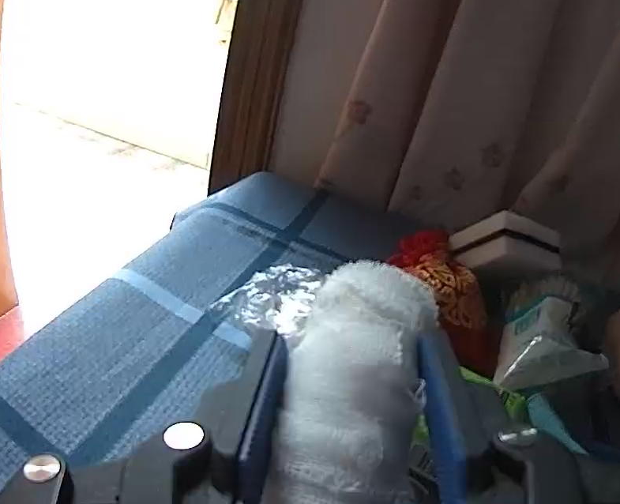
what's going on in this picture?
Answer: a gripper is around a white gauzy roll above a blue checked surface, with a red and gold pouch, some clear plastic and other odds and ends near a curtain.
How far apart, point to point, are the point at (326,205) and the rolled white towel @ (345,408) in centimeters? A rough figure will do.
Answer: 27 cm.
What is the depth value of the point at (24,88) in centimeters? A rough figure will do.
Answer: 253 cm.
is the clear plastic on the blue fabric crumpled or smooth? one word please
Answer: crumpled
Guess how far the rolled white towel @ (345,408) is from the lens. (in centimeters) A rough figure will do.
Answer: 10 cm.
